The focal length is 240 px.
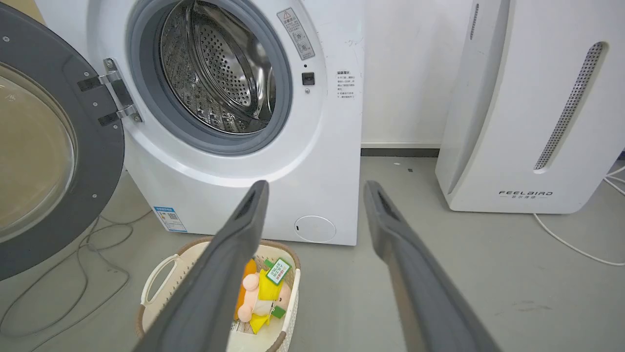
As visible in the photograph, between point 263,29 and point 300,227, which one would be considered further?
point 300,227

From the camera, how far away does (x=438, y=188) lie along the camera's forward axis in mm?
877

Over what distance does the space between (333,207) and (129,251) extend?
701 mm

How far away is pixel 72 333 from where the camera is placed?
0.569m

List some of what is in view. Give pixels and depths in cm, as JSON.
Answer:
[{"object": "smooth white appliance", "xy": [517, 122], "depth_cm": 55.1}]

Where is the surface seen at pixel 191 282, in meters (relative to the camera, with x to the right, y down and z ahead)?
(-0.032, 0.030, 0.064)

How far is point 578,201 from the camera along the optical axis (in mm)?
659

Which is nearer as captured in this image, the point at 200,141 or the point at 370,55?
the point at 200,141

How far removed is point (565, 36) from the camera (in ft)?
1.425

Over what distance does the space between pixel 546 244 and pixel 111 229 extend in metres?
1.414

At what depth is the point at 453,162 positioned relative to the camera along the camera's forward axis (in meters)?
0.732

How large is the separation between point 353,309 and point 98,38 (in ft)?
2.609

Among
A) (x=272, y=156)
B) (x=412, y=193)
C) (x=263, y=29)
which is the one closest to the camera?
(x=263, y=29)

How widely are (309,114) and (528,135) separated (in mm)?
534

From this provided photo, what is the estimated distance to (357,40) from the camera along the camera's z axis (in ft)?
1.220

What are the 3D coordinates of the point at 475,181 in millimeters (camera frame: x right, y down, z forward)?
(470, 25, 678)

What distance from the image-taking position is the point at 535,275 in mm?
581

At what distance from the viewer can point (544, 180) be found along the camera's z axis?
0.634 meters
